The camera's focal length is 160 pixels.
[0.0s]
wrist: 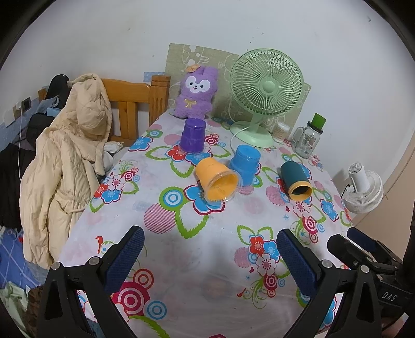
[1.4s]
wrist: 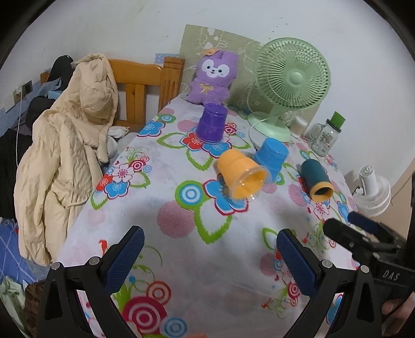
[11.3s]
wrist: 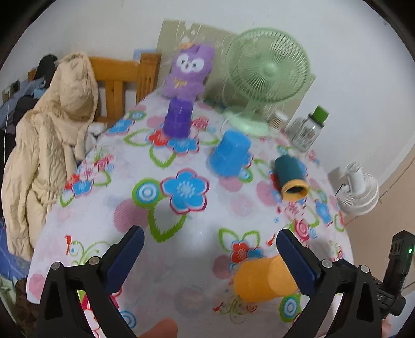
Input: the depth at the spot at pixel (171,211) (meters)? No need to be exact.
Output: 0.24 m
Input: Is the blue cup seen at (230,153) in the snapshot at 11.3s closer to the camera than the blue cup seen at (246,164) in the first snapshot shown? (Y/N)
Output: Y
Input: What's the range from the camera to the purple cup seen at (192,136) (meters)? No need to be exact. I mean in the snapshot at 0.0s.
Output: 0.38 m
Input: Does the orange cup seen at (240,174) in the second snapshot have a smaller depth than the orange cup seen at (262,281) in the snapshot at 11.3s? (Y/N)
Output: N
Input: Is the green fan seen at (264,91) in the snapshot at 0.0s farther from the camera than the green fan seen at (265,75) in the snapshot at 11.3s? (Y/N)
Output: Y
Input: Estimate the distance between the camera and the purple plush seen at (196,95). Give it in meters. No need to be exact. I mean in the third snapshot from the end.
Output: 0.50 m
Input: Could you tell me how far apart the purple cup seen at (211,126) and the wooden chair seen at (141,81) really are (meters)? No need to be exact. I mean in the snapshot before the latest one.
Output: 0.42 m
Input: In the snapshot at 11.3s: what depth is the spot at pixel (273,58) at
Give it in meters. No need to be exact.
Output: 0.26 m
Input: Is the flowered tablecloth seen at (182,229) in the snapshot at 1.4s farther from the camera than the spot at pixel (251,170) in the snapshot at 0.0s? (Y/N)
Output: N
